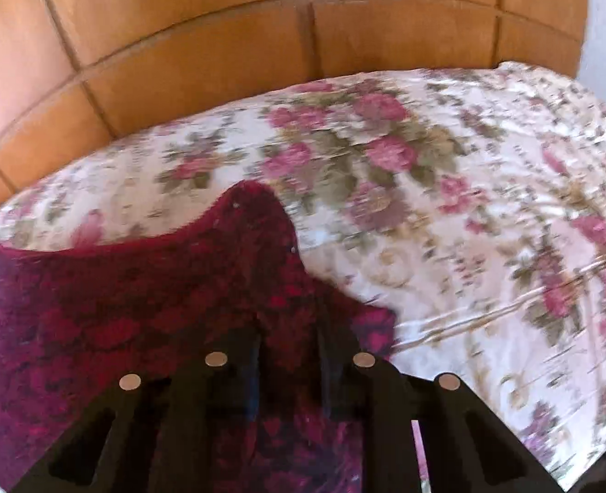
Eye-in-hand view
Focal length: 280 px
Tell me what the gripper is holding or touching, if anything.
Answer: The gripper appears to be touching a bunched-up, dark red patterned cloth.
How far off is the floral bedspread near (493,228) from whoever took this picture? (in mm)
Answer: 209
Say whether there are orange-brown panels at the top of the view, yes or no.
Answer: Yes, orange-brown panels with visible seams run along the top.
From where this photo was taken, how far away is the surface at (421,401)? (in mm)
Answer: 69
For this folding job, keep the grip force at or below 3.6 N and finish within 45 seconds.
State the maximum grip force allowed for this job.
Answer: 3.6 N
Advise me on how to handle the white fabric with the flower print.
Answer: Pinch it gently and lift it slowly so that it doesn't snag or bunch up.
